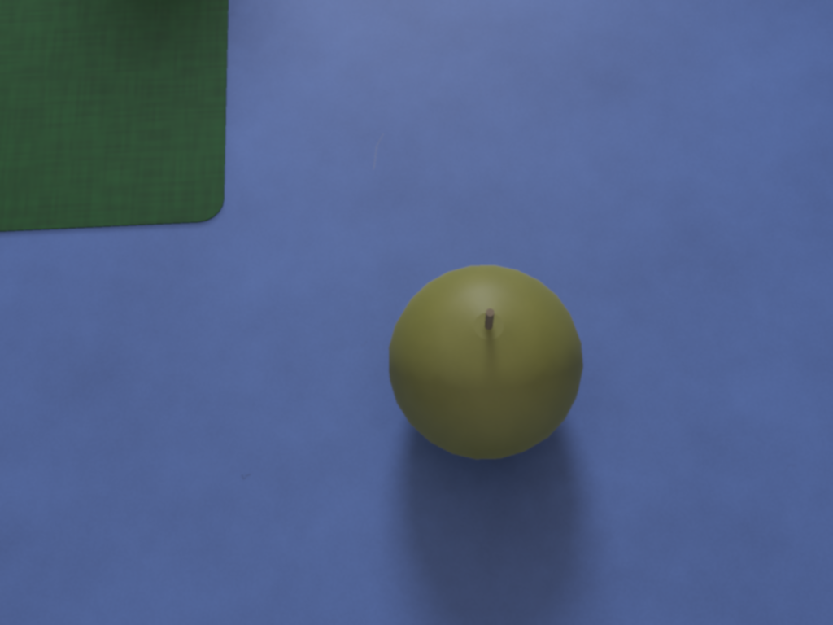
What depth would a depth sensor at the camera report for the point at (489,404) (cm)? Just the number. 37.2
Work out how far the point at (94,605) is from the camera's viewpoint. In cm, please. Just the number. 39.8
Of the point at (503,351) and the point at (504,255), is the latter farther from the camera? True or false? true
How far does the camera sit from the point at (417,378) (cm)? Just the number. 37.8
Estimate depth: the point at (343,522). In cm, please. Just the number. 40.9
Measure the point at (343,522) to the point at (489,404), straight line. In cm, please. Just the number. 7.3
does the camera sit more than 18 cm from the point at (373,353)
True or false? true
